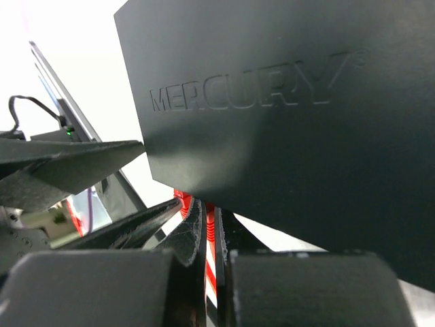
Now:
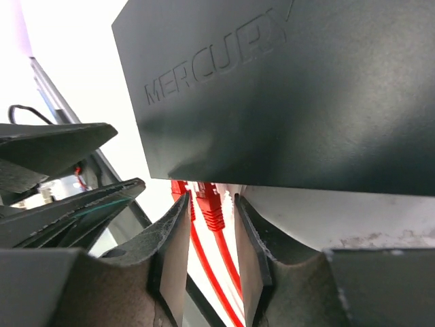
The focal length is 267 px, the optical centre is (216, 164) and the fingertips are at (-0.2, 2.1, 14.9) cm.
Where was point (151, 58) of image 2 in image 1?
[157, 62]
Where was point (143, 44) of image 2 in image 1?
[148, 46]
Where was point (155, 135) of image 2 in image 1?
[160, 143]
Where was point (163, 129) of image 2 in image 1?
[169, 140]
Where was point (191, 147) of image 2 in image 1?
[198, 168]
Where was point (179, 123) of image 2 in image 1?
[186, 141]
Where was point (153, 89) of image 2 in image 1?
[159, 97]
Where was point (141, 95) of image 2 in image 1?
[145, 97]
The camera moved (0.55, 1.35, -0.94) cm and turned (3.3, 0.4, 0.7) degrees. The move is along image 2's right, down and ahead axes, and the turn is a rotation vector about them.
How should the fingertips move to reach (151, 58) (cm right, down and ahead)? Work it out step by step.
In image 1: (157, 62)
Lens distortion: small
With the camera's turn undone = (157, 62) rotated by (-3.3, -0.4, -0.7) degrees = (155, 80)
Parallax in y = 80 - 58 = 22 px
Pixels from centre = 80 - 164 = -84 px
Depth = (focal length * move down - pixels from centre * move ahead) / parallax = (267 * 1.35 - (-84) * (-0.94)) / 22 = (360.45 - 78.96) / 22 = 281.49 / 22 = 12.8 cm
Right of the camera = (x - centre x) * depth / focal length = (151 - 216) * 12.8 / 267 = -3.1 cm
Down from the camera = (y - centre y) * depth / focal length = (58 - 164) * 12.8 / 267 = -5.1 cm
From the fingertips = (right, down, depth) - fingertips = (-3.1, -5.1, 12.8) - (-0.2, 2.1, 14.9) = (-2.9, -7.2, -2.1) cm
If I closed now, would that point be between the fingertips? no
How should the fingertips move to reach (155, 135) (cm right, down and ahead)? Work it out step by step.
In image 1: (160, 143)
Lens distortion: small
With the camera's turn undone = (160, 143) rotated by (-3.3, -0.4, -0.7) degrees = (158, 159)
Parallax in y = 159 - 135 = 24 px
Pixels from centre = 159 - 164 = -5 px
Depth = (focal length * move down - pixels from centre * move ahead) / parallax = (267 * 1.35 - (-5) * (-0.94)) / 24 = (360.45 - 4.7) / 24 = 355.75 / 24 = 14.8 cm
Right of the camera = (x - centre x) * depth / focal length = (155 - 216) * 14.8 / 267 = -3.4 cm
Down from the camera = (y - centre y) * depth / focal length = (135 - 164) * 14.8 / 267 = -1.6 cm
From the fingertips = (right, down, depth) - fingertips = (-3.4, -1.6, 14.8) - (-0.2, 2.1, 14.9) = (-3.2, -3.7, -0.1) cm
If I closed now, would that point be between the fingertips? no
